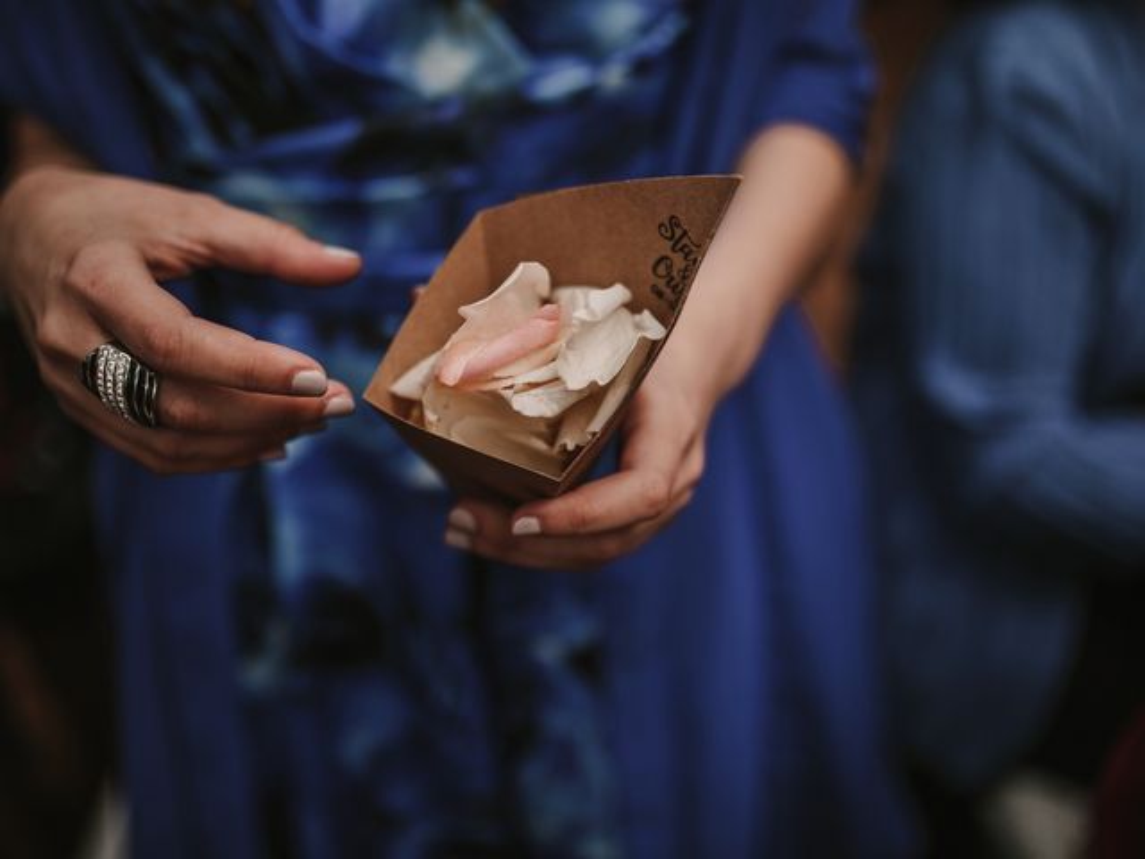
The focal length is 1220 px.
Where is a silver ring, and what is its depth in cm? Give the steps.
Position in the image: (122, 383)
Endpoints: (90, 351), (158, 425)
Size in pixels = √((158 − 90)² + (425 − 351)²) = 100 px
Physical size ≈ 3.0 cm
Distance = focal length × physical size / size in pixels = 1220 × 3.0 / 100 = 36.6 cm
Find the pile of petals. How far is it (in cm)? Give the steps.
Position in the image: (534, 367)
Endpoints: (415, 417), (652, 317)
Size in pixels = √((652 − 415)² + (417 − 317)²) = 257 px
Physical size ≈ 7.4 cm
Distance = focal length × physical size / size in pixels = 1220 × 7.4 / 257 = 35.1 cm
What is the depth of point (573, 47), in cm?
46.7
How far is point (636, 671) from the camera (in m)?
0.513
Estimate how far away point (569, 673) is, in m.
0.514
